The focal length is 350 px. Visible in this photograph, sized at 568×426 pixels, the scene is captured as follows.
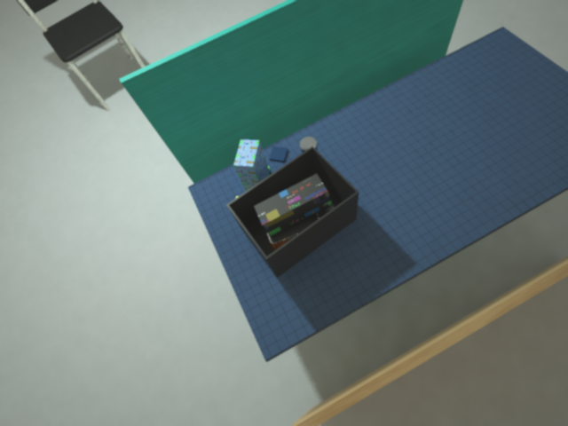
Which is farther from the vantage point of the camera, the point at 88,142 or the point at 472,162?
the point at 88,142

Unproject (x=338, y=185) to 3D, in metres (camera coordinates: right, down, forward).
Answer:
(0.157, -0.080, 0.993)

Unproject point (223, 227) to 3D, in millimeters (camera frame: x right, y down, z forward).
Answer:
(-196, 47, 1113)

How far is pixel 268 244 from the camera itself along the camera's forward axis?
3.481ft

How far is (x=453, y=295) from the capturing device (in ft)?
5.35

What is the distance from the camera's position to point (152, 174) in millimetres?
2212

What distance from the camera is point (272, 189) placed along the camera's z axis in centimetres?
102.8

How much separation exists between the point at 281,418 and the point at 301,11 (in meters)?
1.61

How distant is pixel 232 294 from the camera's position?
1.79 m

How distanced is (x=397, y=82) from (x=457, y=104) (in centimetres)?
22.5

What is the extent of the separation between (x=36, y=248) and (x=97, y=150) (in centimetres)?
73.4

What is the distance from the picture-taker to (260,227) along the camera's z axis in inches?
42.94

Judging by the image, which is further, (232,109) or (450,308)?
(450,308)

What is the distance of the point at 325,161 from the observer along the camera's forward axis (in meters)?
0.97

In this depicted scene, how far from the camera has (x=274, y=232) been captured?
0.97 meters

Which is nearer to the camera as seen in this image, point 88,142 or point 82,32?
point 82,32

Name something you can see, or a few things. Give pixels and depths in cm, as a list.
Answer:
- box [250,163]: 100.1 cm
- tile [278,153]: 120.0 cm

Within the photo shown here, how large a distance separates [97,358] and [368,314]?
54.01 inches
